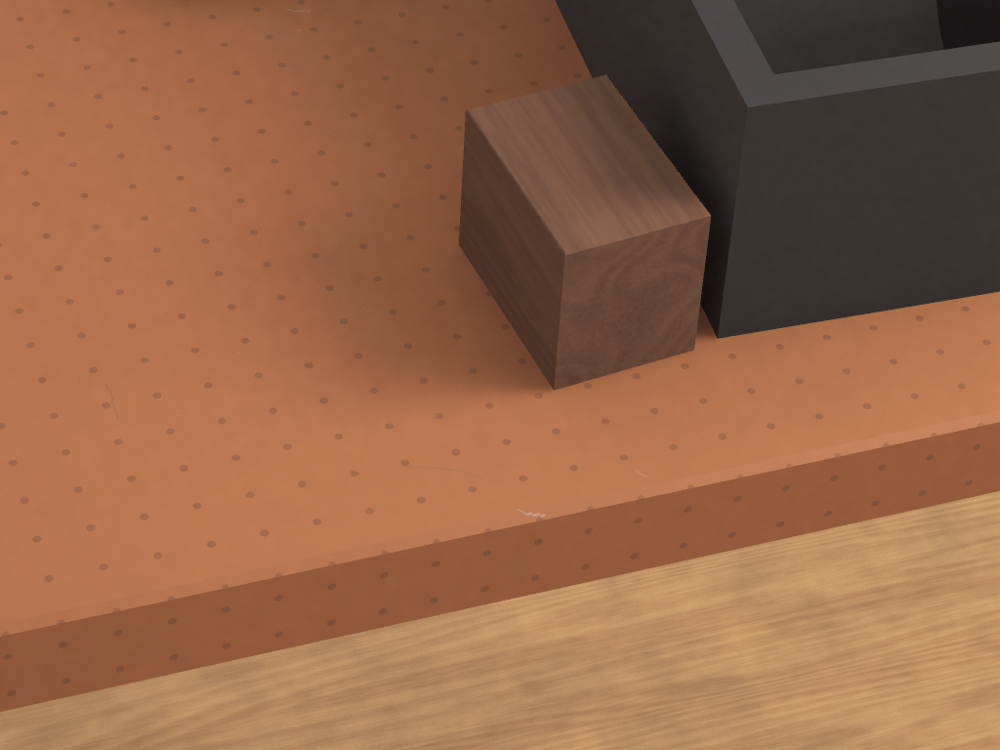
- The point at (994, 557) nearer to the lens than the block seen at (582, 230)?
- No.
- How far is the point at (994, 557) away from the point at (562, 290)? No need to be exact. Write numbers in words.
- One hundred thirty-one centimetres.
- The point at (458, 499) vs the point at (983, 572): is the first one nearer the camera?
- Yes.
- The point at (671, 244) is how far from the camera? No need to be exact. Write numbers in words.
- Seventy-six centimetres.
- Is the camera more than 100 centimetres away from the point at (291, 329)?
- No.
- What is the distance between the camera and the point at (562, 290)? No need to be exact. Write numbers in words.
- Seventy-five centimetres.
